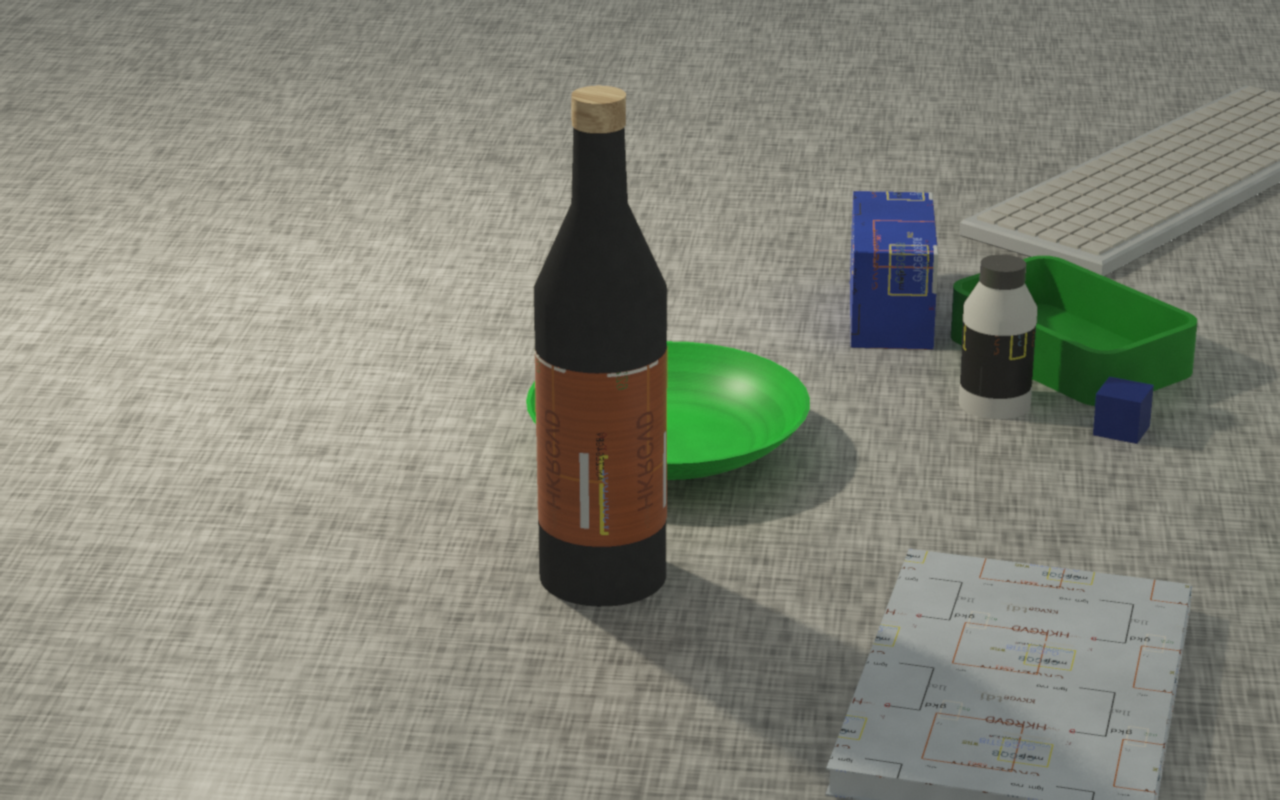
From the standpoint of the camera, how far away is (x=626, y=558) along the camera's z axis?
1.544m

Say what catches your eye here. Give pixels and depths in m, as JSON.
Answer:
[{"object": "keyboard", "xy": [1144, 187], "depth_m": 2.121}, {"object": "bottle", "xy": [601, 380], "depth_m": 1.491}]

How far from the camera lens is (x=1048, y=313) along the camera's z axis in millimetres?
1930

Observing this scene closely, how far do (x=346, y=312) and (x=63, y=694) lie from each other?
0.535 metres

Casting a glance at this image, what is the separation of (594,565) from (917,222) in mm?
477

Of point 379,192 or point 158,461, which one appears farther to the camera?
point 379,192

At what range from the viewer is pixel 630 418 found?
1.506 metres

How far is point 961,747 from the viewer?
1388 mm

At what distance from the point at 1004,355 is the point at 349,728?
1.811 feet

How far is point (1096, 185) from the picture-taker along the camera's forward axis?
2125mm

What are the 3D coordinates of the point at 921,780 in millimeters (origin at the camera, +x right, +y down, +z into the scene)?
(144, 194, 1360)

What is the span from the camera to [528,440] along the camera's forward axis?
175.2 centimetres

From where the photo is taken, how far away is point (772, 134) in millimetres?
2284

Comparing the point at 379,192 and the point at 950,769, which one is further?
the point at 379,192

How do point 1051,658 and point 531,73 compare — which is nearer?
point 1051,658

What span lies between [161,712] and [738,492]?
0.414m

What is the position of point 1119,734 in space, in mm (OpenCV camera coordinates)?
(252, 176, 1399)

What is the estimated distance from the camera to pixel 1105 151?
224.5 centimetres
